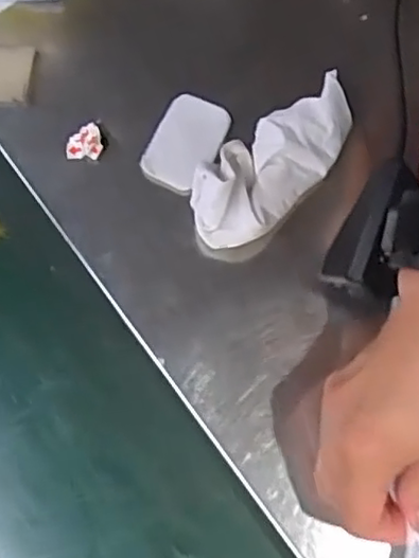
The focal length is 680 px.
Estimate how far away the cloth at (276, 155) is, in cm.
38.9
